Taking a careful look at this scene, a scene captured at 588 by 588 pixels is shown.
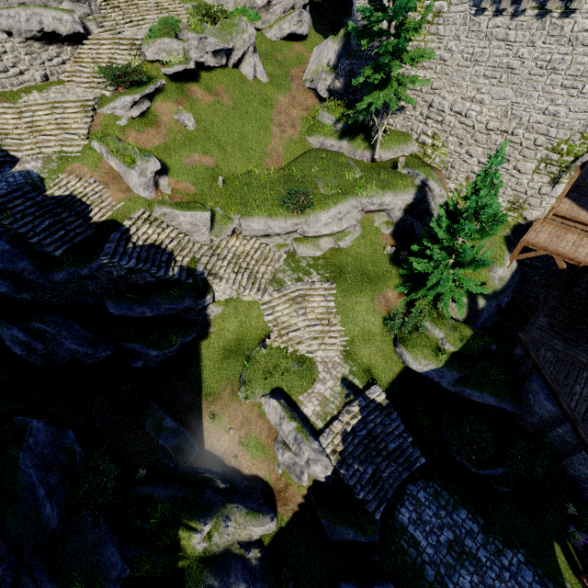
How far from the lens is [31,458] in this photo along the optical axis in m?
9.81

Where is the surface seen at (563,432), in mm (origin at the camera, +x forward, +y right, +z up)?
(12242, 11228, -5758)

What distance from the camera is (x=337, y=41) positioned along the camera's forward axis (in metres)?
20.2

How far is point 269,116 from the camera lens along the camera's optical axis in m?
20.4

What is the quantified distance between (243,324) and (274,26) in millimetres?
23651

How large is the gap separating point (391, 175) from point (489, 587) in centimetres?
1951

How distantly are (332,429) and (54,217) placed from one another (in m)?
16.4

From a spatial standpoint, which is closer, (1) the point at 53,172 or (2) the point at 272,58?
(1) the point at 53,172

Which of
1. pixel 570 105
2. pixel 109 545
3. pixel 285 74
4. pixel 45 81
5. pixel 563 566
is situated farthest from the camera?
pixel 285 74

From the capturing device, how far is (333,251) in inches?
697

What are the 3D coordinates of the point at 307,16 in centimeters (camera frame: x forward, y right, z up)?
(2359, 107, 2223)

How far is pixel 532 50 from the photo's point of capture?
1372 cm

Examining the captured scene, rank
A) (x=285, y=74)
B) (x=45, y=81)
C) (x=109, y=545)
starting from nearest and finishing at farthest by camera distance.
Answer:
(x=109, y=545) → (x=45, y=81) → (x=285, y=74)

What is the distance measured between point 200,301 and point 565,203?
21172mm

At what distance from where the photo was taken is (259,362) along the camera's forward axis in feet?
49.4

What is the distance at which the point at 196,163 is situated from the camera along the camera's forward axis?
688 inches

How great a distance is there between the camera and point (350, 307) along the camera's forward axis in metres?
15.8

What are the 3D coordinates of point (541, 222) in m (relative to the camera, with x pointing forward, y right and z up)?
(16.61, 13.99, 4.02)

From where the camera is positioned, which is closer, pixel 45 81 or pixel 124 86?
pixel 124 86

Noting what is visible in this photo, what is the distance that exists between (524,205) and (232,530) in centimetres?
2212

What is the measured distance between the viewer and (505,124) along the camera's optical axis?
52.0 feet

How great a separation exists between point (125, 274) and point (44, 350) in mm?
4990

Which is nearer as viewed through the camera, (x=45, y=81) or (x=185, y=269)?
(x=185, y=269)
